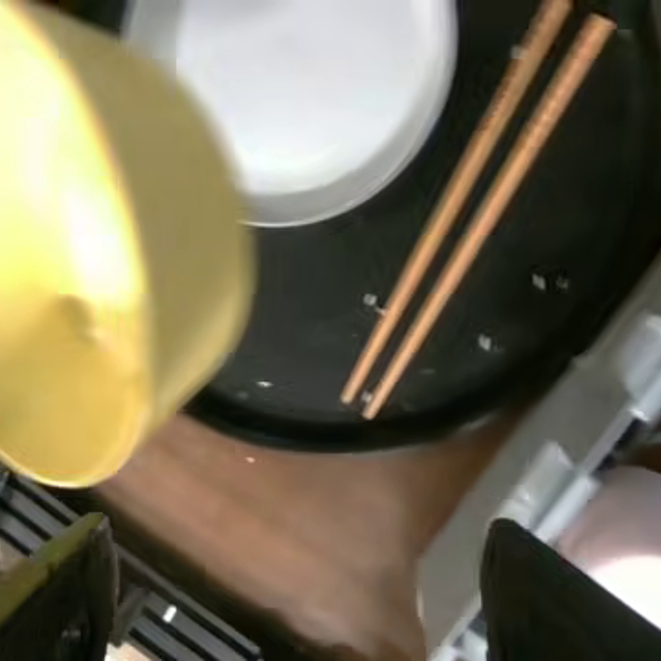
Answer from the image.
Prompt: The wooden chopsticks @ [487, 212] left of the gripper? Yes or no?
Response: No.

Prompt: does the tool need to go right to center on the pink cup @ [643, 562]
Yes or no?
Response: Yes.

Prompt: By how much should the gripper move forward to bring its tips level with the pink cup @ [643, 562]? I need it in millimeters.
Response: 98

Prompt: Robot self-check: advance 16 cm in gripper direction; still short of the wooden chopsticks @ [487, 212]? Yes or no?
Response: Yes.

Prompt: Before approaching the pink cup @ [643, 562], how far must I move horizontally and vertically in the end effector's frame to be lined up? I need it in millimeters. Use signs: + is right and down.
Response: 136, 105

